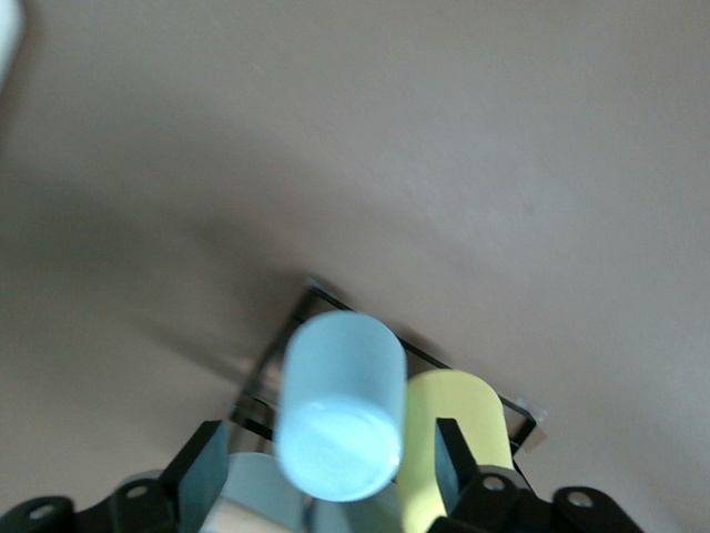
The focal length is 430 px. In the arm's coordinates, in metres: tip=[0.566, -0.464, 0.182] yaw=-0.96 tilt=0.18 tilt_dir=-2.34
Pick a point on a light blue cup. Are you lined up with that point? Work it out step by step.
Light blue cup: pixel (338, 406)
Going straight down, the gripper lands at: (333, 386)
Gap right in the image ≈ 0.003 m
Gap up in the image ≈ -0.006 m
Image right, in the arm's axes = (cos(yaw), sin(yaw)) = (cos(-0.96), sin(-0.96)) = (0.574, -0.819)
Image up, in the arm's axes = (-sin(yaw), cos(yaw)) = (0.819, 0.574)
Move = gap right × image right + gap up × image up = 0.003 × (0.574, -0.819) + (-0.006) × (0.819, 0.574) = (-0.003, -0.006) m
Target = tip + move = (0.566, -0.464) + (-0.003, -0.006) = (0.563, -0.470) m
Length of the move = √((-0.003)² + (-0.006)²) = 0.007 m
Lined up (within 0.02 m)? 0.007 < 0.02, so yes
